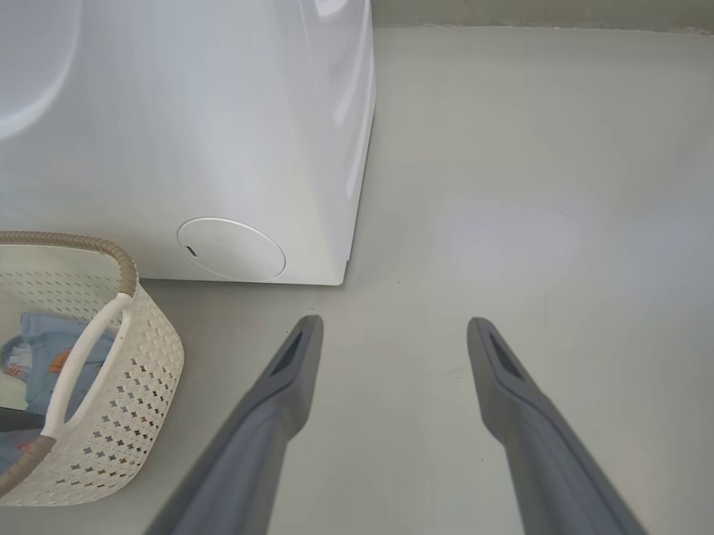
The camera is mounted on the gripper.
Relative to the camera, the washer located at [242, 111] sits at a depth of 24.7cm.
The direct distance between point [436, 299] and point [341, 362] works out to 12.9cm.
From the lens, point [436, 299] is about 41.7cm away.
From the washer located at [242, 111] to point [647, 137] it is 60.8cm.
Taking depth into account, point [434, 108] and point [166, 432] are 60.3cm apart.
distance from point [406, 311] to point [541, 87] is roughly 51.4cm
